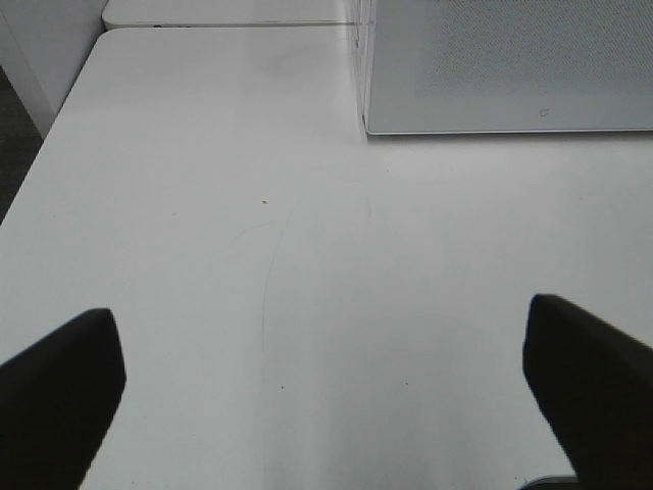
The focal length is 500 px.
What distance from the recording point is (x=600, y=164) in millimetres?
503

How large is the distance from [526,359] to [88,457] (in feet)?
0.33

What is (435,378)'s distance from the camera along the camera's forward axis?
367mm

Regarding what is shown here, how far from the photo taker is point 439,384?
364 mm

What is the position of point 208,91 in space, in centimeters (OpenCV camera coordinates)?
(-13.8, -15.6, 60.1)

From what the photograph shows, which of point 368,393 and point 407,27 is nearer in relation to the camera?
point 368,393

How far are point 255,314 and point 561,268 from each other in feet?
0.84

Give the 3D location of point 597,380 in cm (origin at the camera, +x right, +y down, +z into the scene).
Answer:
(5.1, 2.9, 9.5)

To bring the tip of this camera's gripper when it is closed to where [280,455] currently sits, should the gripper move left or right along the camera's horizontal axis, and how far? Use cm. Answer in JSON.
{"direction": "left", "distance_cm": 2.9}

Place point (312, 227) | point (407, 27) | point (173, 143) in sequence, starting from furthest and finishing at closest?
point (173, 143) → point (312, 227) → point (407, 27)

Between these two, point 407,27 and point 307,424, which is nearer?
point 307,424

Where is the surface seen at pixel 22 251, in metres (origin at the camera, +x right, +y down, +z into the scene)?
(-0.268, 0.026, 0.451)

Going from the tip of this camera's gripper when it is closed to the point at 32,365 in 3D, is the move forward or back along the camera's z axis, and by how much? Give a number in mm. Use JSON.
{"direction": "back", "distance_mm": 30}

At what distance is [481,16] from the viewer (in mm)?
423

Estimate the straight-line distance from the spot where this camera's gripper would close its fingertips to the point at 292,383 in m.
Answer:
0.26

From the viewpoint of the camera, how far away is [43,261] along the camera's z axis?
44.3 cm

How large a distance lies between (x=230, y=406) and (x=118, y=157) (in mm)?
301

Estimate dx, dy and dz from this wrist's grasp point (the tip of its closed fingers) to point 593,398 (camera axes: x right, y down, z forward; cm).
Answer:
(5.1, 0.2, -2.5)

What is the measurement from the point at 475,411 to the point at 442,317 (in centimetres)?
7.4

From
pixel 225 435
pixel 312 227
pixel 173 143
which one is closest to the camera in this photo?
pixel 225 435

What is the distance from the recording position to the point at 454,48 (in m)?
0.45

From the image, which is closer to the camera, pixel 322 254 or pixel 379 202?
pixel 322 254

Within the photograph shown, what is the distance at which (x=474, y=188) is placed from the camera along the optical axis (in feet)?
1.60

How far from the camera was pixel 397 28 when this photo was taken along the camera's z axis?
1.396ft

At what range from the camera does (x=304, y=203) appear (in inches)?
18.94

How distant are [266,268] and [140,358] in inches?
4.73

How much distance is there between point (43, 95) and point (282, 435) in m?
0.45
